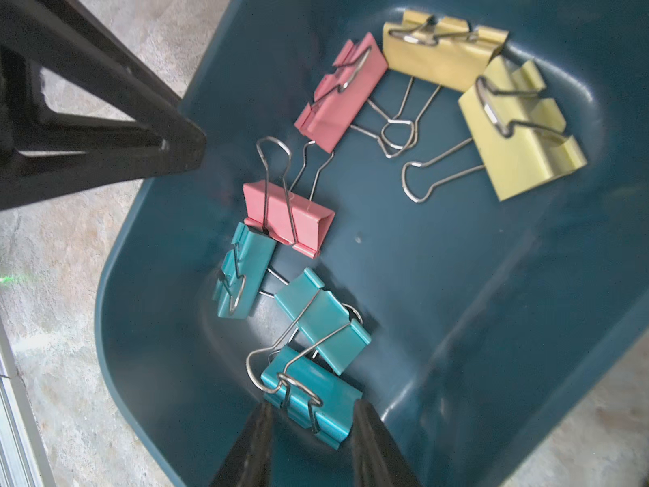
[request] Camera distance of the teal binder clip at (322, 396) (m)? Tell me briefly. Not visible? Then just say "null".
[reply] Somewhere near 0.140 m.
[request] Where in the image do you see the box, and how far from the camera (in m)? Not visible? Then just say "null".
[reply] (460, 295), 0.137 m
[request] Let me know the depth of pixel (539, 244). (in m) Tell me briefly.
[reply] 0.128 m.
